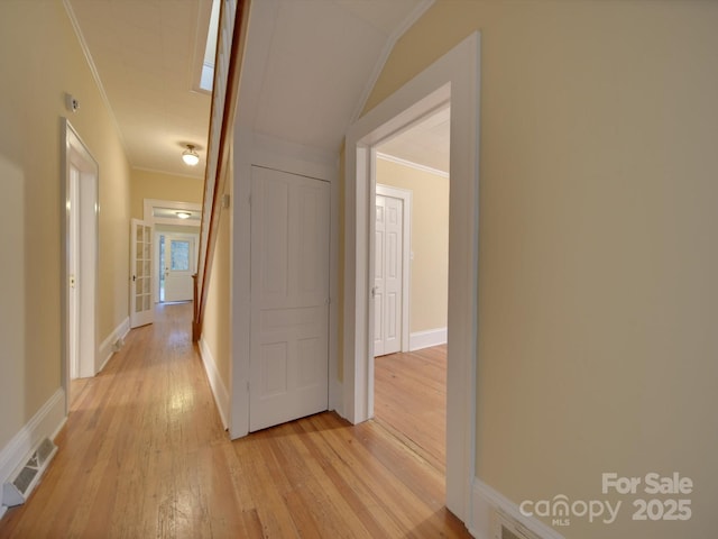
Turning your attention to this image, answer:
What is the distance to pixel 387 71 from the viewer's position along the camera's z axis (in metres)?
1.72

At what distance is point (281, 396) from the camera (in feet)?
6.60

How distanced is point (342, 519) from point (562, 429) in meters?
1.00

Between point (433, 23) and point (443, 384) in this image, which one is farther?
point (443, 384)

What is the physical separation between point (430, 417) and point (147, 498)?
176cm

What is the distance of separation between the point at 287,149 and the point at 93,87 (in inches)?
93.0

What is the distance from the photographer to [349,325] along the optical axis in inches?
80.4

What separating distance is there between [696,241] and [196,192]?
6.70 metres

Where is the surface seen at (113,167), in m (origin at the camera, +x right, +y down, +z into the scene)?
(-3.21, -1.33, 3.71)

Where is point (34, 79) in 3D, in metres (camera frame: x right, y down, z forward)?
(-1.86, -1.09, 1.62)

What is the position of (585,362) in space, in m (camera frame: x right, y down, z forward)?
(0.73, 0.30, 0.92)

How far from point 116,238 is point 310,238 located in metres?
3.51

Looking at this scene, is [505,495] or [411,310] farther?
[411,310]

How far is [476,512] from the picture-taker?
120 centimetres

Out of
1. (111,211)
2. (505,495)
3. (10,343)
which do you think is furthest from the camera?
(111,211)

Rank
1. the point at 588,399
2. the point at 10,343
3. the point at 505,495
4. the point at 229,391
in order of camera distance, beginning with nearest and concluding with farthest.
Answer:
the point at 588,399
the point at 505,495
the point at 10,343
the point at 229,391

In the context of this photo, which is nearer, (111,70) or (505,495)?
(505,495)

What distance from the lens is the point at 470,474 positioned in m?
1.22

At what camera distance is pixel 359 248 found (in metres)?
1.99

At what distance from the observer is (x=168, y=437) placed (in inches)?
72.9

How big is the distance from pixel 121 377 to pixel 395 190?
11.9 feet

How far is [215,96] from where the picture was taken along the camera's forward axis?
2.06 meters

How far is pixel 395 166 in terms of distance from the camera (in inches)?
146
